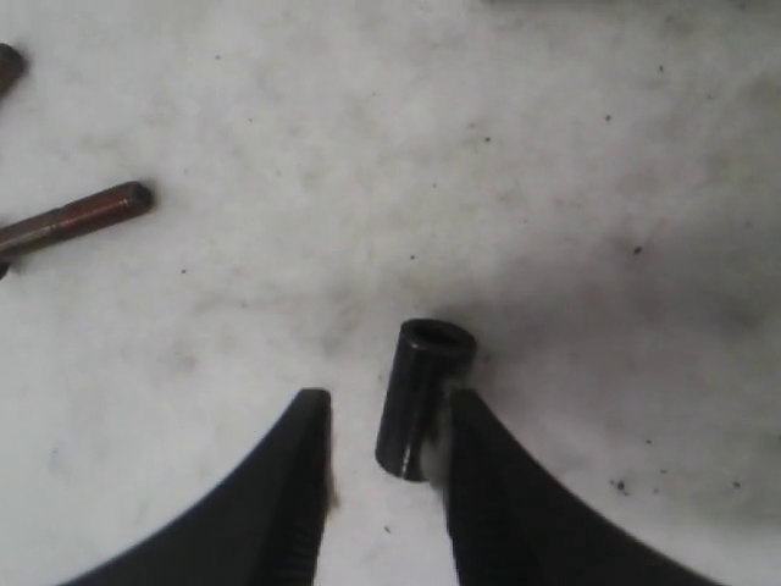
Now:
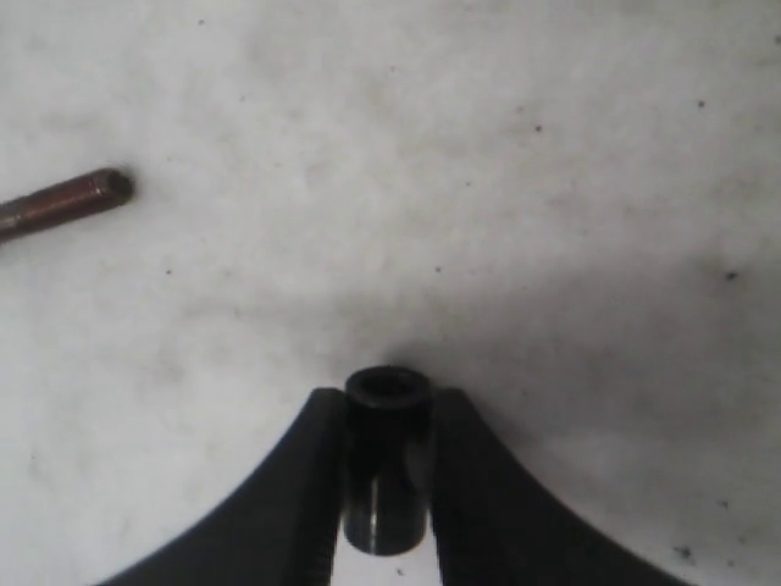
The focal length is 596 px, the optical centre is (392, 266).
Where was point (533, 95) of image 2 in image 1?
[483, 114]
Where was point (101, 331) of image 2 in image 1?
[121, 326]
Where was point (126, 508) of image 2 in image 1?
[138, 491]
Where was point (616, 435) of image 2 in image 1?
[560, 388]
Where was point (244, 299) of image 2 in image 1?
[249, 291]
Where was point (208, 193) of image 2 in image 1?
[219, 201]
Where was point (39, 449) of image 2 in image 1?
[58, 441]
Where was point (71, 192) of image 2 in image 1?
[101, 202]
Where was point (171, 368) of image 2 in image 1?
[183, 356]
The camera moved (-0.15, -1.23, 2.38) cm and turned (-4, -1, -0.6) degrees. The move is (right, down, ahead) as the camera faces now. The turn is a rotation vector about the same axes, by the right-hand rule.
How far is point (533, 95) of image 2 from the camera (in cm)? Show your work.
In image 1: (483, 114)
Lens distortion: small
Corrected for the turn = (483, 114) rotated by (4, 1, 0.6) degrees = (498, 69)
Disparity in x = 498 − 533 = -35 px
Pixels from centre = 498 − 392 = 106 px
Depth = (focal length × move right − pixels from centre × move ahead) / disparity = (596 × (-0.15) − 106 × 2.38) / (-35) = (-89.4 − 252.28) / (-35) = -341.68 / (-35) = 9.8 cm
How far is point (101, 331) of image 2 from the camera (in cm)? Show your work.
In image 1: (121, 326)
Lens distortion: small
Corrected for the turn = (121, 326) rotated by (4, 1, 0.6) degrees = (134, 281)
Disparity in y = 281 − 331 = -50 px
Pixels from centre = 281 − 266 = 15 px
Depth = (focal length × move down − pixels from centre × move ahead) / disparity = (596 × (-1.23) − 15 × 2.38) / (-50) = (-733.08 − 35.7) / (-50) = -768.78 / (-50) = 15.4 cm
